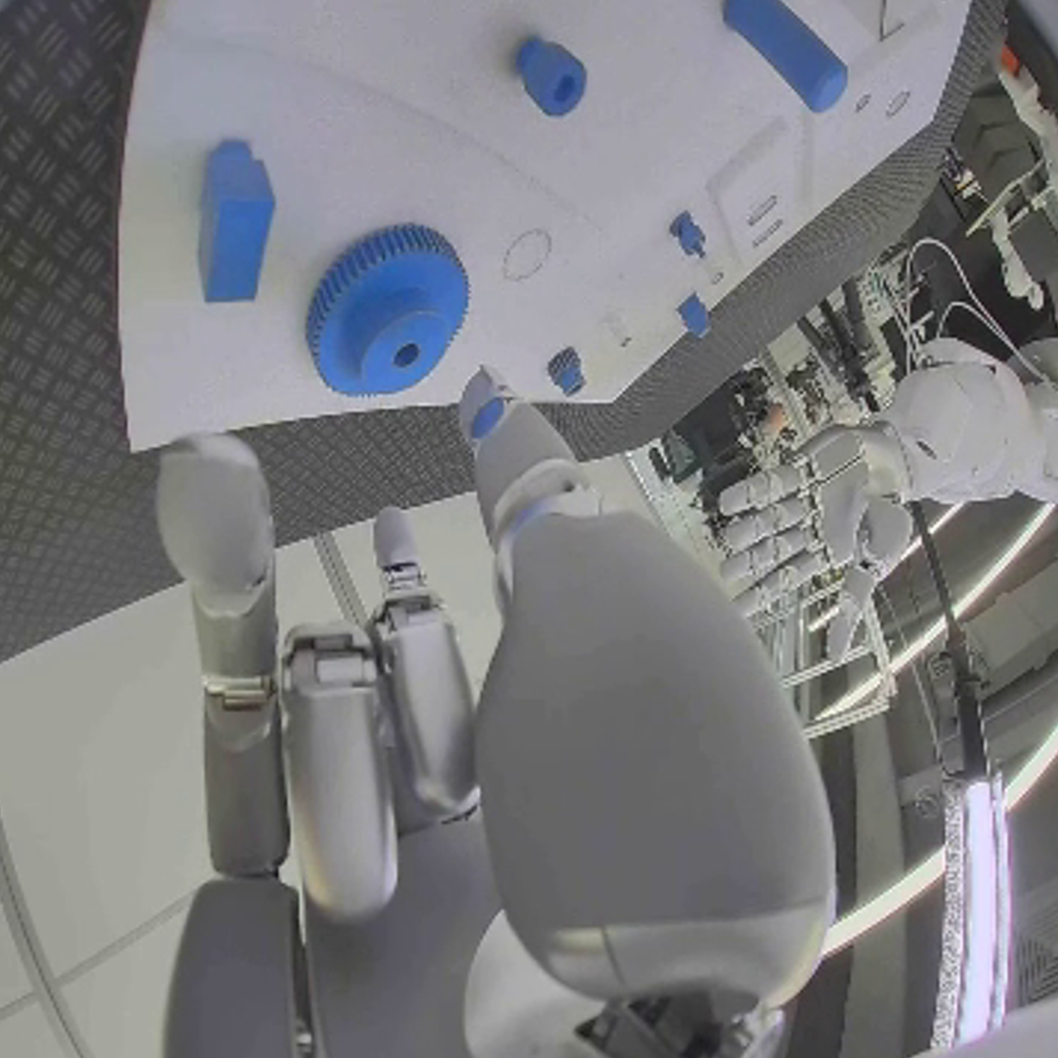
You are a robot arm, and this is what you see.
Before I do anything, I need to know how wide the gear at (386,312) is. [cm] 5.4 centimetres
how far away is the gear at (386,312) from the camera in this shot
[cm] 11.2 centimetres
